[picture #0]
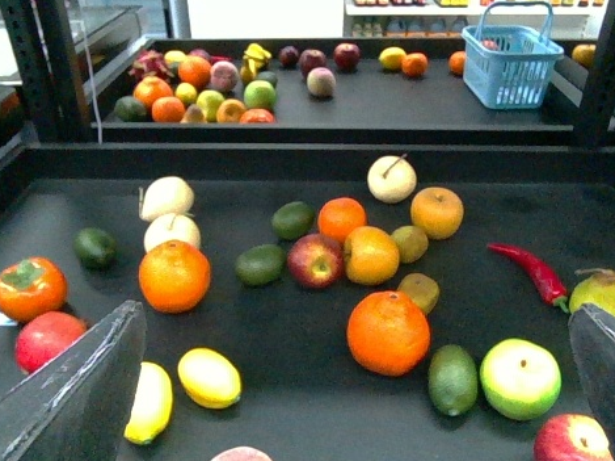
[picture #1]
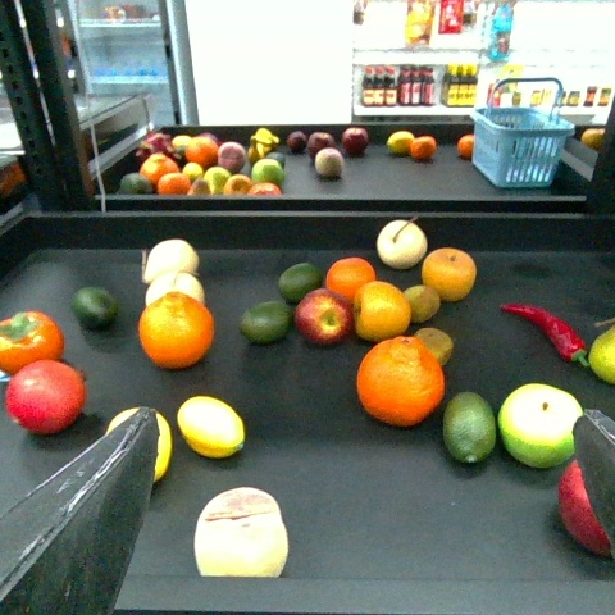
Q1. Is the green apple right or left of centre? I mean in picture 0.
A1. Right.

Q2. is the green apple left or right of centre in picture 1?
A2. Right.

